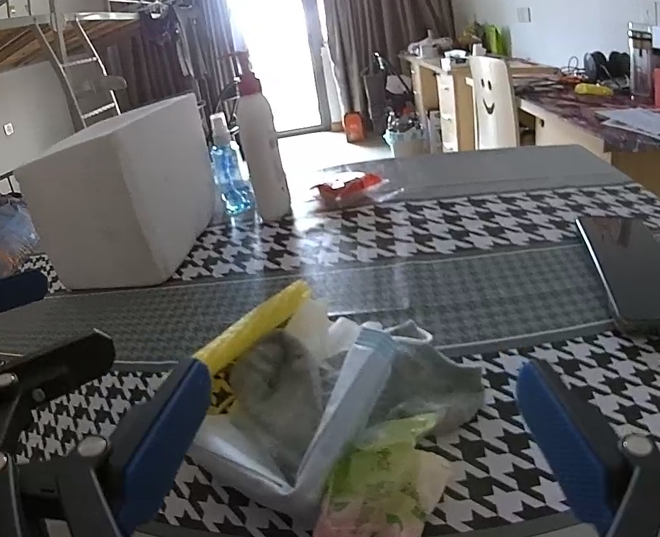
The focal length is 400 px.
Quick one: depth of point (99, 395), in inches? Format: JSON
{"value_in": 10.1}
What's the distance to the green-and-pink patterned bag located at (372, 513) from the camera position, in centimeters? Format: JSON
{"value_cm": 14.0}
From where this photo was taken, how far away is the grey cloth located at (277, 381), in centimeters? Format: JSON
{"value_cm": 22.5}
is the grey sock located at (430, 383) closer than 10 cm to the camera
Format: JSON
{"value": false}
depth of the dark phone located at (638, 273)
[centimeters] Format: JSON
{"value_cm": 24.1}
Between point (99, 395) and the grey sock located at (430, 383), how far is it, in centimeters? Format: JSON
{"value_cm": 24.0}
